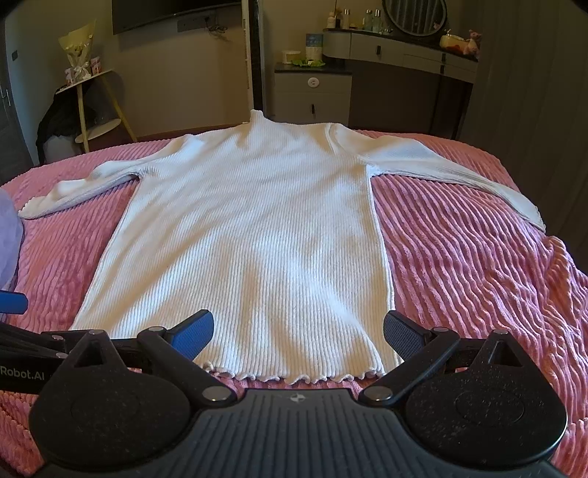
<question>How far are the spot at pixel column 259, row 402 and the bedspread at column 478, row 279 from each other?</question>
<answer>Best guess: 32.0 cm.</answer>
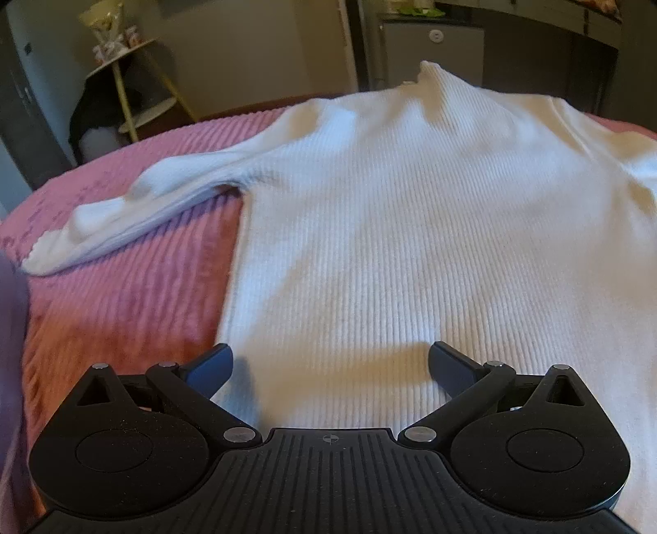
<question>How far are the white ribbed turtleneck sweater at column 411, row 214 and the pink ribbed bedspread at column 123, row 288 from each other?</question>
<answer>Best guess: 22.2 cm.</answer>
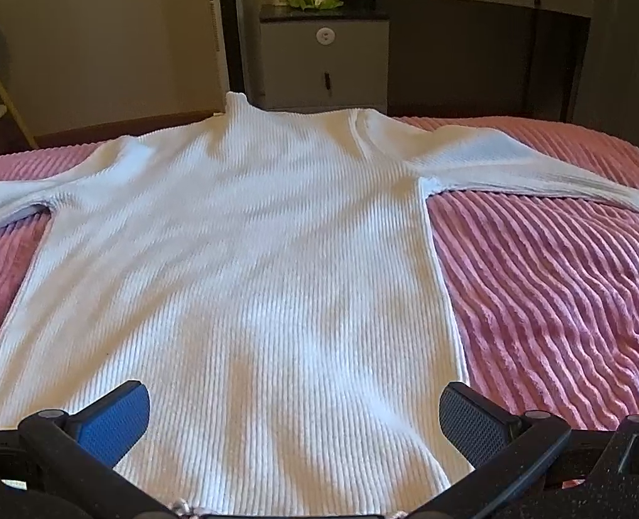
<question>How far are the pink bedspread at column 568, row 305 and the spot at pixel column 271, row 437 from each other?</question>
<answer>Best guess: 24.8 cm.</answer>
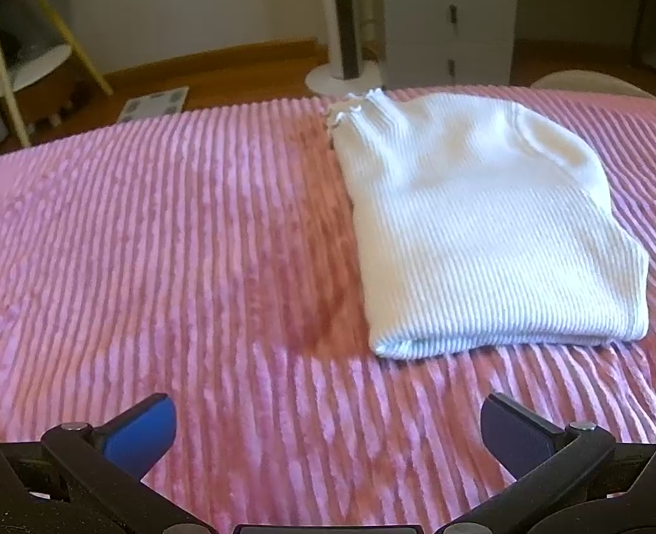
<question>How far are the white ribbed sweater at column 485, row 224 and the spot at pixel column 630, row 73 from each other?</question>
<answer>Best guess: 186.1 cm.</answer>
